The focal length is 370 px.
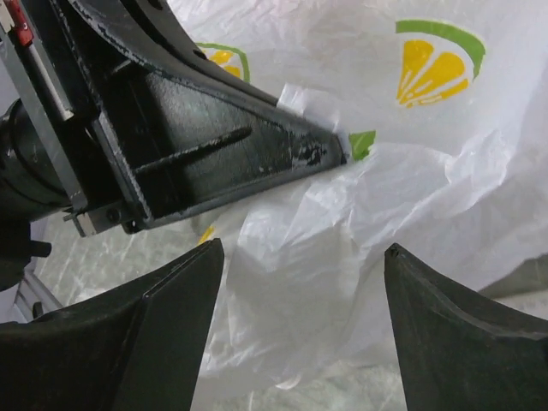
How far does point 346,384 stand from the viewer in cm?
26.0

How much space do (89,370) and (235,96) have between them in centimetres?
10.0

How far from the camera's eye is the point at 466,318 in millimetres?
70

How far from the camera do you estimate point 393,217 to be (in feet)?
0.473

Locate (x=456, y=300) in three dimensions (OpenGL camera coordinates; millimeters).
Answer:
(43, -22, -82)

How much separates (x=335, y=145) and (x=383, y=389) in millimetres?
189

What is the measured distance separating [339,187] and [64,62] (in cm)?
11.3

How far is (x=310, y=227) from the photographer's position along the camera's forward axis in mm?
147

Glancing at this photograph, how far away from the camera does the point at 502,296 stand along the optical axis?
20.0 centimetres

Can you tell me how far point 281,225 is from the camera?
15.1 cm

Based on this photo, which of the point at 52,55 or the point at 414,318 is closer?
the point at 414,318

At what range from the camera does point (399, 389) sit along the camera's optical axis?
0.233 metres

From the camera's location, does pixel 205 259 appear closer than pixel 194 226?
Yes

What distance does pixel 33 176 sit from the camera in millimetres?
185

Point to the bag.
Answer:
[425, 170]

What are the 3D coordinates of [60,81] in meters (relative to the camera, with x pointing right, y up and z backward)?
(-0.077, 0.045, -0.144)

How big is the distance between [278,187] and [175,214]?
0.043m

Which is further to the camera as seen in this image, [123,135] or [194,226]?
[194,226]
